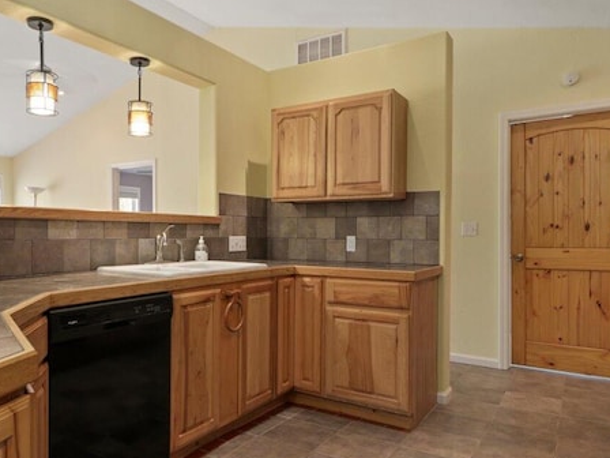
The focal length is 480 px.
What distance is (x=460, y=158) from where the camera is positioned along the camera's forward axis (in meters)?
4.15

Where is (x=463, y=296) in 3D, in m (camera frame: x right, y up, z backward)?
(1.30, -0.56, -4.10)

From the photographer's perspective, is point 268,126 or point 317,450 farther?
point 268,126

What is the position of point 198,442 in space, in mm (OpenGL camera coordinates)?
(-534, -1063, -2291)

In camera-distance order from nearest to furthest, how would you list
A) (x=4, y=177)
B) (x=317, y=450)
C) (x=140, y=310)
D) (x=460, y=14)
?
(x=140, y=310) < (x=317, y=450) < (x=460, y=14) < (x=4, y=177)

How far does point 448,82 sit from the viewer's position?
10.3 ft

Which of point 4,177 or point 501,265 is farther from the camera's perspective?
point 4,177

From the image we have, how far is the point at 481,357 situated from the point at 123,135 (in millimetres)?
4688

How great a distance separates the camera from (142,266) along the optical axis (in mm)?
2456

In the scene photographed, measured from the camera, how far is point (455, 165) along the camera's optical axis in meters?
4.17

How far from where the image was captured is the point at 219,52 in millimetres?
3313

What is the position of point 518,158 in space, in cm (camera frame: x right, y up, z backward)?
(167, 55, -400)

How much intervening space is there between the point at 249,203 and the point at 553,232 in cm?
235

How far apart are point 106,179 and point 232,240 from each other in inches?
129

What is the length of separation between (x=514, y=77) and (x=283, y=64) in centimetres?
209

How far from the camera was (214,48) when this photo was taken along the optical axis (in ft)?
10.7

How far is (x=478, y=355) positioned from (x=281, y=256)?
6.03ft

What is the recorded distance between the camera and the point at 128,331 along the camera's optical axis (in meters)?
1.79

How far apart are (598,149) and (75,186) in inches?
228

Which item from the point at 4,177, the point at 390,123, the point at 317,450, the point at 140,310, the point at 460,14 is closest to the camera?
the point at 140,310

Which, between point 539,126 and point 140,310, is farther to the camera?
point 539,126

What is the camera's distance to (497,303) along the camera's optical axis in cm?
397

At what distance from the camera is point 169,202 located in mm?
5435
